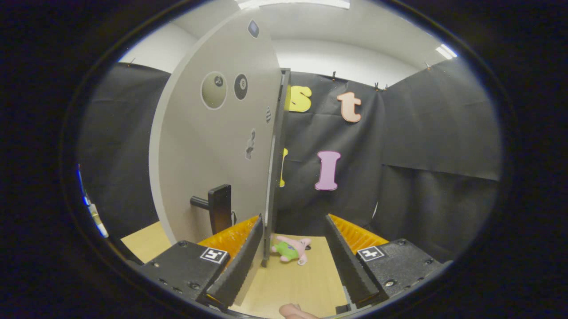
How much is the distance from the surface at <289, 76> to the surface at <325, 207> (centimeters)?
About 95 centimeters.

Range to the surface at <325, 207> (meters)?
Close to 1.00 meters.

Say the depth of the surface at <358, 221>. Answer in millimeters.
The surface at <358, 221> sits about 992 millimeters away.

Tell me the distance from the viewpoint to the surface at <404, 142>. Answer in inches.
28 inches from the camera.

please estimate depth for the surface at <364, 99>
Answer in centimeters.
It's 94 centimeters away.

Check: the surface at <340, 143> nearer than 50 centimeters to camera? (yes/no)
no

